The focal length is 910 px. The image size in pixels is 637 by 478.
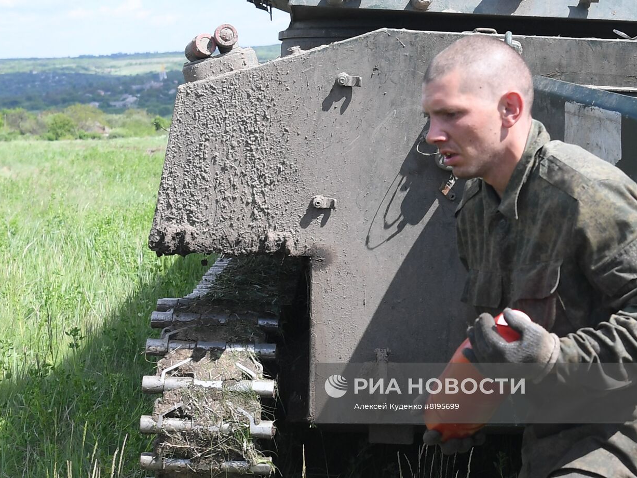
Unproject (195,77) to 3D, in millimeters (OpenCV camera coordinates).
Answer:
(-480, -628, 3539)

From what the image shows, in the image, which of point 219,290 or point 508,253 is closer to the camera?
point 508,253

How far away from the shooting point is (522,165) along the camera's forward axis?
2.24m

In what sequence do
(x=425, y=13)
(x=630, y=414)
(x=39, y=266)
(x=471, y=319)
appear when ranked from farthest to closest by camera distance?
(x=39, y=266) > (x=425, y=13) > (x=471, y=319) > (x=630, y=414)

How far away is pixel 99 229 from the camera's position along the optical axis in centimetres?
782

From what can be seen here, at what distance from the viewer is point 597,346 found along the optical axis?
2.01 metres

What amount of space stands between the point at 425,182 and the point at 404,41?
0.48 meters

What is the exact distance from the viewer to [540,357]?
1.98 m

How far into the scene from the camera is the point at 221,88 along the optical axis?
3.10m

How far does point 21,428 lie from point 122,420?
50cm

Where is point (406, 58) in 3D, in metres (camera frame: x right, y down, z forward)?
(0.30, -0.61, 3.10)

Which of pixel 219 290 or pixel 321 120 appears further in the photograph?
pixel 219 290

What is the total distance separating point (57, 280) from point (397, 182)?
402cm

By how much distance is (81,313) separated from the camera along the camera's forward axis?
18.8ft

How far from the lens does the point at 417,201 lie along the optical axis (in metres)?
3.12

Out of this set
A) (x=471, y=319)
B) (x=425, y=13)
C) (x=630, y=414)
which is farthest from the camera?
(x=425, y=13)

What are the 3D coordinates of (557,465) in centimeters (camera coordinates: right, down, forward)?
(59, 56, 226)

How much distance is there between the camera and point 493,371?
2.29 m

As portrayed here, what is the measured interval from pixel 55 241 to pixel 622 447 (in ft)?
20.5

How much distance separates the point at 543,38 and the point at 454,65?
1187mm

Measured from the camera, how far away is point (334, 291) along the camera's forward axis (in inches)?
124

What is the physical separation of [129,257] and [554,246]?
206 inches

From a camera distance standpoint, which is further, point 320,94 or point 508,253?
point 320,94
